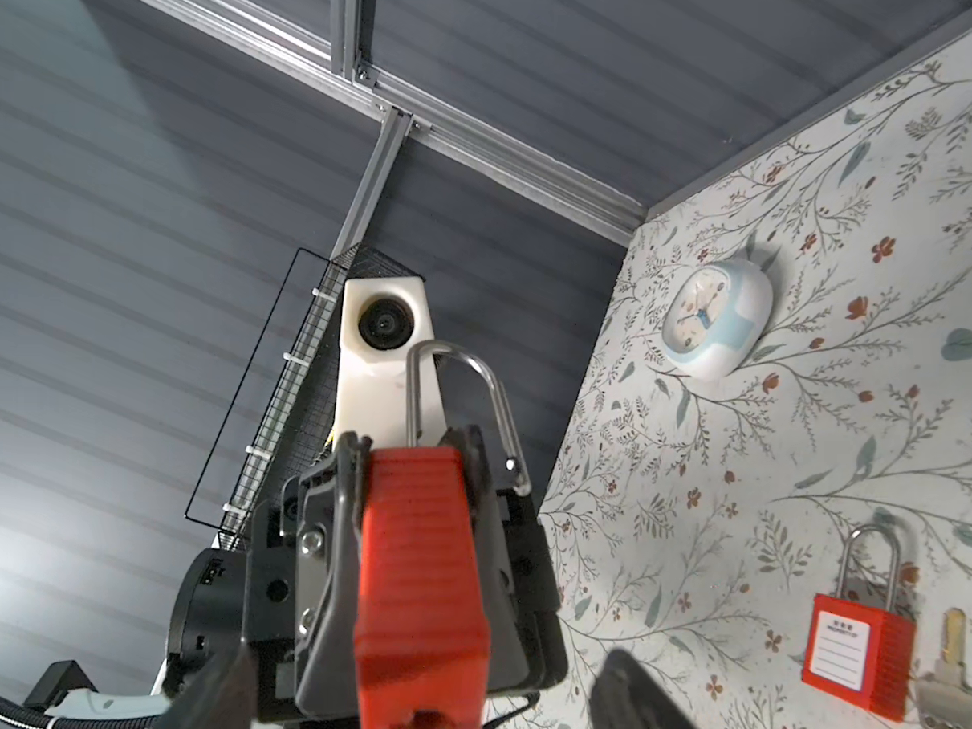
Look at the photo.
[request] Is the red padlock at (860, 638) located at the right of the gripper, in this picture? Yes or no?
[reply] Yes
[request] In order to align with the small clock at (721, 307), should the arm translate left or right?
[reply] Right.
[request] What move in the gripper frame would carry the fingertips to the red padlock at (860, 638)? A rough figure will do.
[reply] It's 0.22m to the right, 0.14m down and 0.12m forward in the gripper's frame.
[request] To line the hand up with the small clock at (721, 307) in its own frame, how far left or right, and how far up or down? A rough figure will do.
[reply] To line the gripper up with the small clock at (721, 307) in its own frame, it should move 0.25m to the right and 0.07m down.
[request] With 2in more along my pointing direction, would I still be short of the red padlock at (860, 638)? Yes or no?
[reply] Yes
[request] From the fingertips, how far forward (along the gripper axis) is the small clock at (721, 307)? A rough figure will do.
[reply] 0.36m ahead.
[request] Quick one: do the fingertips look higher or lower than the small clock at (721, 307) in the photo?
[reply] In the photo, the fingertips appear lower than the small clock at (721, 307).
